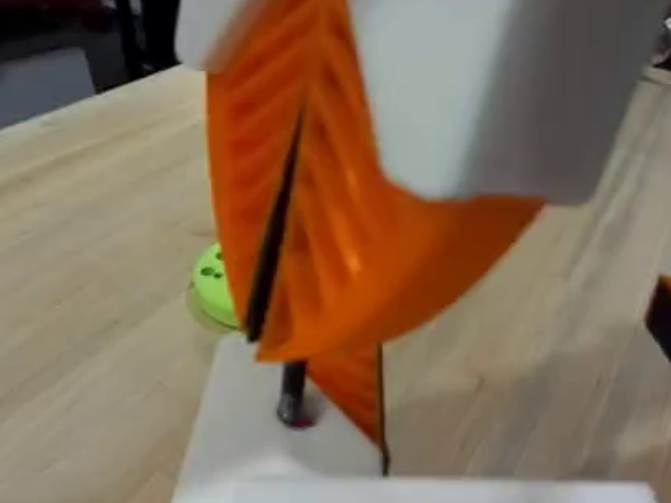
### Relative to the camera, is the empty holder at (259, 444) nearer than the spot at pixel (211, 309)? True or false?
true

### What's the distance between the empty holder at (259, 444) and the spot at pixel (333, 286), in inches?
1.3 inches

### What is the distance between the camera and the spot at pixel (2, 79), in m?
1.463 metres

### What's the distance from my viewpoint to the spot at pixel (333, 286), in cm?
11.6 centimetres

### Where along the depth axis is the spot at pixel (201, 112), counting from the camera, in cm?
67.1 centimetres

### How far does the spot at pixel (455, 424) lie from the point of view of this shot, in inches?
13.6 inches

